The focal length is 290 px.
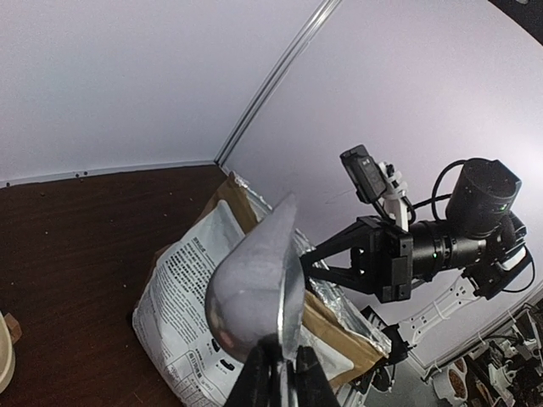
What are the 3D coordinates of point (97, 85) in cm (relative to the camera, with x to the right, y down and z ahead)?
(-35.9, -25.1, 45.0)

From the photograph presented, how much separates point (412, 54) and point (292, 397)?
2.734ft

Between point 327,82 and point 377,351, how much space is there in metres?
0.749

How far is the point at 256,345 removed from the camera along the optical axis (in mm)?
90

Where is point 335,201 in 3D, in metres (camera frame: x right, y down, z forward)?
(0.166, -0.032, 0.836)

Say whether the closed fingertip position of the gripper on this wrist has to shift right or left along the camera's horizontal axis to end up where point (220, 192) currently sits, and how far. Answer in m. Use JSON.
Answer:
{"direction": "left", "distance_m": 0.064}

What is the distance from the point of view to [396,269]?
0.232 m

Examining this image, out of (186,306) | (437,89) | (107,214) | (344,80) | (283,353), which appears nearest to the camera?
(283,353)

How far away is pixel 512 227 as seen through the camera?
248 millimetres

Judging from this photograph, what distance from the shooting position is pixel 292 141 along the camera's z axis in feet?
2.854

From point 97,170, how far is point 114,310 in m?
0.363

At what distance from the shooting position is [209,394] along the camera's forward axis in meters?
0.254

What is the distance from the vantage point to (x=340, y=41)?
2.408 ft

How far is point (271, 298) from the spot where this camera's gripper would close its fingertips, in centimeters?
2.4

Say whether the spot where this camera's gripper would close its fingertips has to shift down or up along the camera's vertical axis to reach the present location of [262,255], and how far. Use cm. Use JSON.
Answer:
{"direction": "up", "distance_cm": 3.7}

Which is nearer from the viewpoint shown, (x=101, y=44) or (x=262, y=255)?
(x=262, y=255)

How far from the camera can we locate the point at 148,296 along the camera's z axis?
1.031 feet

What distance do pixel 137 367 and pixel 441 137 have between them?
83.1 centimetres

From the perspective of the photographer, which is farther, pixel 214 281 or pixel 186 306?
pixel 186 306

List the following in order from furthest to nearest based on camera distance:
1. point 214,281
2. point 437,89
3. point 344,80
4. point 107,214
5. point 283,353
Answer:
point 344,80 → point 437,89 → point 107,214 → point 214,281 → point 283,353

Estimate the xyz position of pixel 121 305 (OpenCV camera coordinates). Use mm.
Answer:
(-261, 155, 407)

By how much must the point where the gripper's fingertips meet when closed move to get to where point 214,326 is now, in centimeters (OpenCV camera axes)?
(-2.6, -0.9, 0.8)

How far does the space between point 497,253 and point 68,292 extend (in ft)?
1.946

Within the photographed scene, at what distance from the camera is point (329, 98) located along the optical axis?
78.6 cm

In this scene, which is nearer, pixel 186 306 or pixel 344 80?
pixel 186 306

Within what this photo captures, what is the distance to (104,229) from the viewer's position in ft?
1.608

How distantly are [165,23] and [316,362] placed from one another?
2.042 ft
